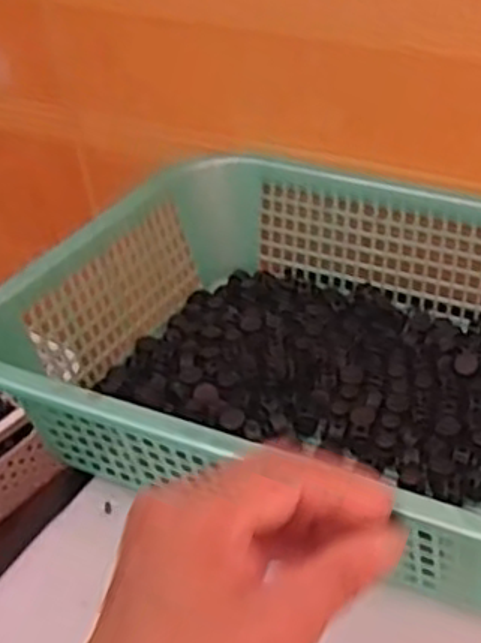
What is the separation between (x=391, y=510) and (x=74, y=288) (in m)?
0.34

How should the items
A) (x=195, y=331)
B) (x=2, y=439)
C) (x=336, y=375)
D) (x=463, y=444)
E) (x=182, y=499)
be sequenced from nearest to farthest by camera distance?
1. (x=182, y=499)
2. (x=463, y=444)
3. (x=336, y=375)
4. (x=195, y=331)
5. (x=2, y=439)

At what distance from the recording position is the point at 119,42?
0.76 m

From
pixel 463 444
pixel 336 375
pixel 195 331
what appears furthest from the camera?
pixel 195 331

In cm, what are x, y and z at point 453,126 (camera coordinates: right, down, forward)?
(14.9, -13.7, 63.6)

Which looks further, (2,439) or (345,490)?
(2,439)

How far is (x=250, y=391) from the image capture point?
0.61 meters

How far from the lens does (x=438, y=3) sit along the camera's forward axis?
0.59 meters

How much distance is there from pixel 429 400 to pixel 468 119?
7.84 inches

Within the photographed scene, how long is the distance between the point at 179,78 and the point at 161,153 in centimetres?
7.3

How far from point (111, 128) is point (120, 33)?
87mm

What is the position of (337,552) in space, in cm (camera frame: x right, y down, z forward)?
(3.5, 8.3, 32.1)

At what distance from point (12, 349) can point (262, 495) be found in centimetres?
30.4

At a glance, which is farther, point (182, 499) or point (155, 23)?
point (155, 23)

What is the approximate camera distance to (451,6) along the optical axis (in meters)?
0.59

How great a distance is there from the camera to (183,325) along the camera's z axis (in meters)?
0.69

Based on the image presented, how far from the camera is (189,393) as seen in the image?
61.6cm

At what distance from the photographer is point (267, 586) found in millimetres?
304

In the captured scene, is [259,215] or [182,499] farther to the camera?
[259,215]

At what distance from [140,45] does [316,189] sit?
7.41 inches

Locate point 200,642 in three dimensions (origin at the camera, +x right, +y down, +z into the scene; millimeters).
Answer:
(-13, 102, 288)

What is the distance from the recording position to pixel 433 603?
1.514 feet

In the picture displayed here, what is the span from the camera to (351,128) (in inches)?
27.18
